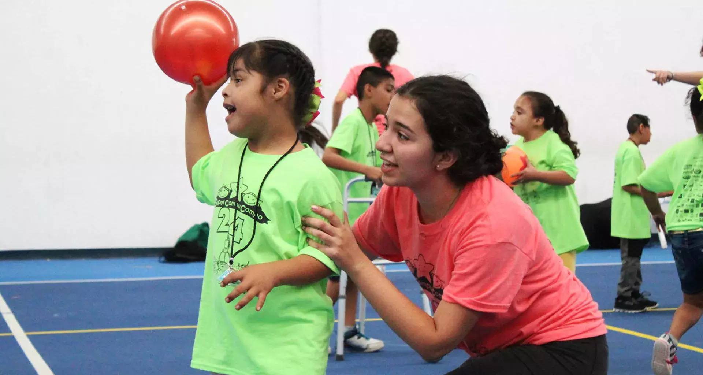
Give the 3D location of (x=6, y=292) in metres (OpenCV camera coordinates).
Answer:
(-2.84, 0.86, 6.44)

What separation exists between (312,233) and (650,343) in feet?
10.9

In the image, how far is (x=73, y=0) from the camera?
8430 millimetres

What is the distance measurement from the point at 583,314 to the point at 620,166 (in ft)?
14.9

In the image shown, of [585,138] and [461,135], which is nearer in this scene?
[461,135]

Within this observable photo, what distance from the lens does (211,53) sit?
8.18ft

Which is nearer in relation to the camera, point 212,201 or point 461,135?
point 461,135

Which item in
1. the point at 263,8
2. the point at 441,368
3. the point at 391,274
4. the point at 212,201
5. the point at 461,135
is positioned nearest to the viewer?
the point at 461,135

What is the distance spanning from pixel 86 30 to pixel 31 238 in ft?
7.66

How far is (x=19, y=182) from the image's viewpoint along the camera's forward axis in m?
8.44

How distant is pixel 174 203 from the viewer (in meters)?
8.88

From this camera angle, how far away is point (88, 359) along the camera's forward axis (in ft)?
13.8

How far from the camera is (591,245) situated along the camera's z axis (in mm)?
9500

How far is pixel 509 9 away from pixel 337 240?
833 centimetres

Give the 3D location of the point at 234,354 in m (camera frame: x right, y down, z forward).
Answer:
(-0.32, 0.46, 2.15)

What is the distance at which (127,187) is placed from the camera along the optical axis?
28.7 feet

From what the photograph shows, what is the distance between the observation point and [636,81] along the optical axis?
9.98 m

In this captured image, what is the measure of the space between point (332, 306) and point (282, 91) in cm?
65

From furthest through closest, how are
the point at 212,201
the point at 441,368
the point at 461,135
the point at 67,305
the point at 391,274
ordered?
the point at 391,274, the point at 67,305, the point at 441,368, the point at 212,201, the point at 461,135

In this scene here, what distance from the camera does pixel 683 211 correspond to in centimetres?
388

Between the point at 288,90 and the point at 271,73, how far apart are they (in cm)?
8

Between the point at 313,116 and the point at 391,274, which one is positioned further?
the point at 391,274

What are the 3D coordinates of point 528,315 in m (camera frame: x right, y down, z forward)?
(0.46, 0.33, 2.03)
